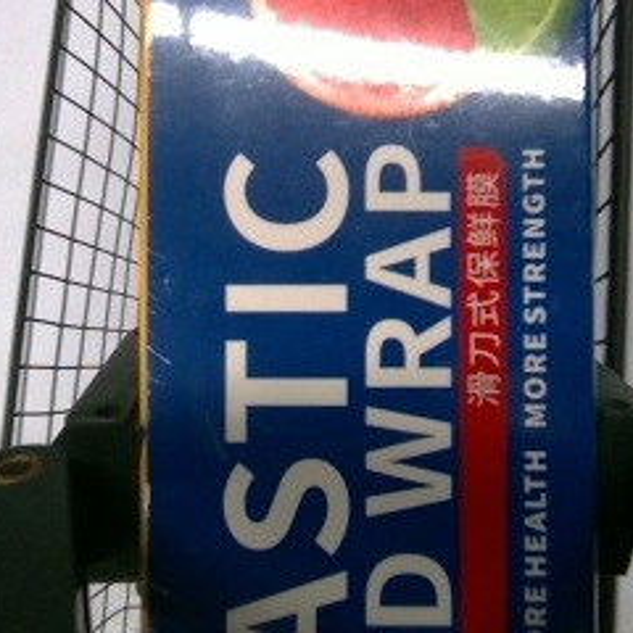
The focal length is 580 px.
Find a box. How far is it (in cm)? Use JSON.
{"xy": [370, 201], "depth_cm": 6.4}
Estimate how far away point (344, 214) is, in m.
0.064
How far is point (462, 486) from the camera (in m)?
0.064
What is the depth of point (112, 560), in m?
0.071
